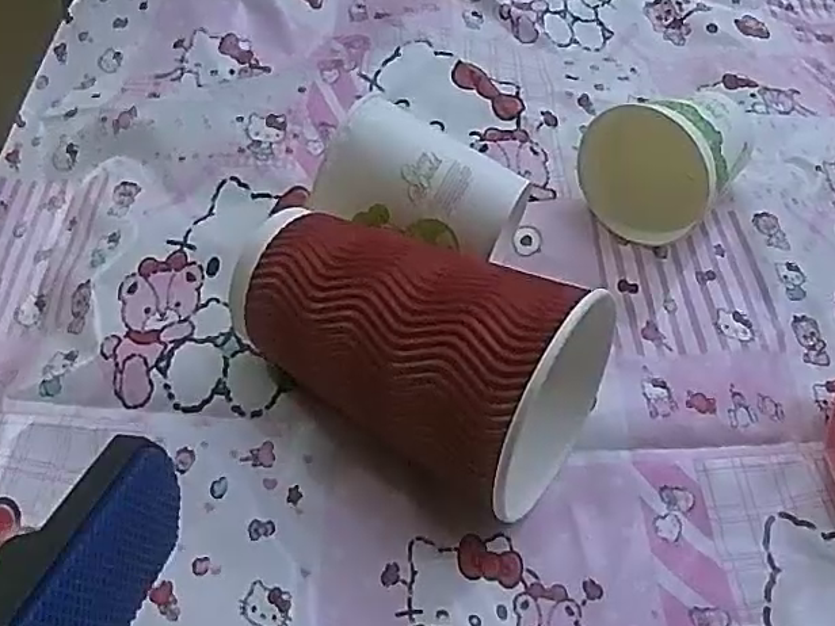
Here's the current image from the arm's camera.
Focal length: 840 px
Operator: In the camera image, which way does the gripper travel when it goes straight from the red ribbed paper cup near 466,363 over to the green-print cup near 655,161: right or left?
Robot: right
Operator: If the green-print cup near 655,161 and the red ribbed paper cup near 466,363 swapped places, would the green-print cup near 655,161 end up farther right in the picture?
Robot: no
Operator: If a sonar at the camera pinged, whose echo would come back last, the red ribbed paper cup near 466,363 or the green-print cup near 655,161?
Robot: the green-print cup
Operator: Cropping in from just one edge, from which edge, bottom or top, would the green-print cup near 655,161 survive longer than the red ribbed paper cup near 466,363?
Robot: bottom
